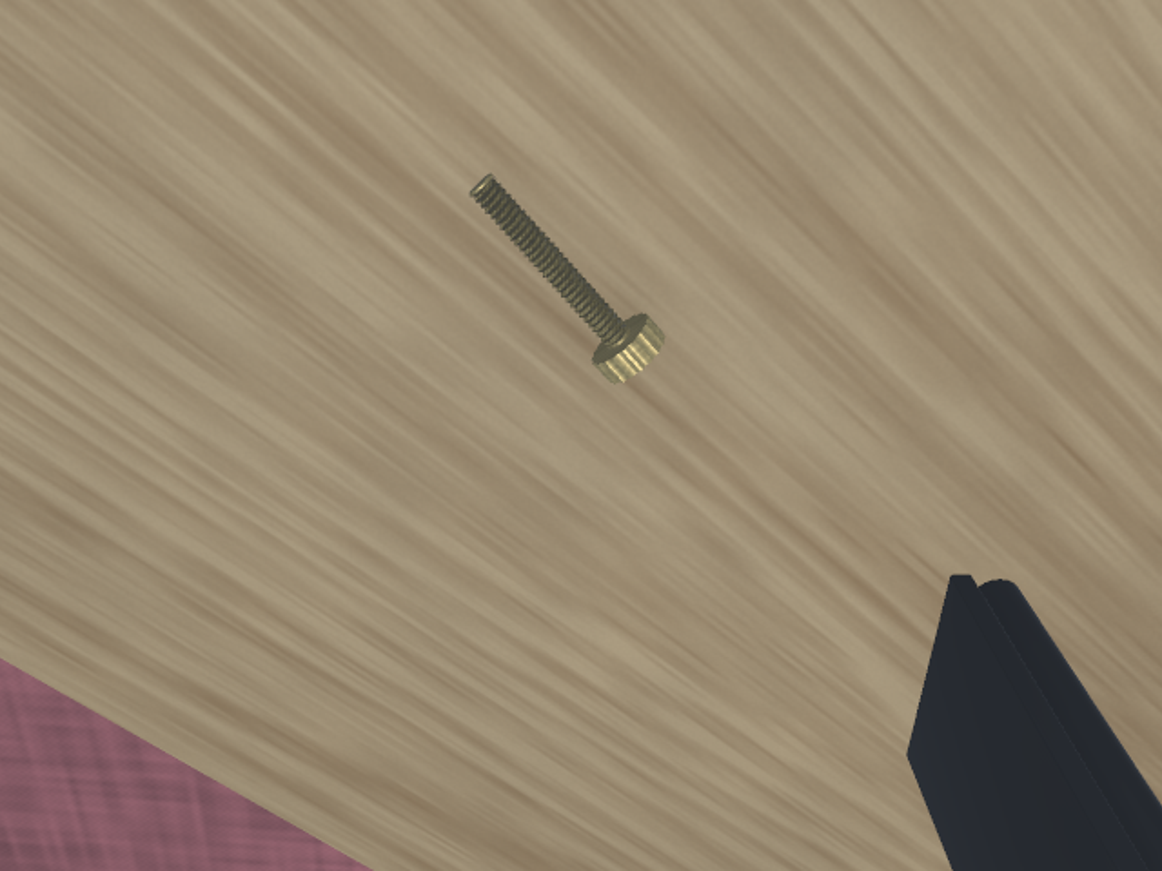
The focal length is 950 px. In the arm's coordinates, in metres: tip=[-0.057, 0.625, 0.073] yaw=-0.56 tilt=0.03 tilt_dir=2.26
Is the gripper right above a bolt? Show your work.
Bolt: at (616, 332)
Spot straight below the gripper: (499, 345)
Gap right in the image ≈ 0.020 m
Gap up in the image ≈ 0.006 m
Image right, in the arm's axes = (cos(yaw), sin(yaw)) = (cos(-0.56), sin(-0.56)) = (0.847, -0.531)
Image up, in the arm's axes = (-sin(yaw), cos(yaw)) = (0.531, 0.847)
Move = gap right × image right + gap up × image up = 0.020 × (0.847, -0.531) + 0.006 × (0.531, 0.847) = (0.020, -0.006) m
New position = tip + move = (-0.057, 0.625) + (0.020, -0.006) = (-0.037, 0.619) m
Distance to move = √(0.020² + (-0.006)²) = 0.021 m
Lined up (within 0.02 m)? 0.021 ≥ 0.02, so no
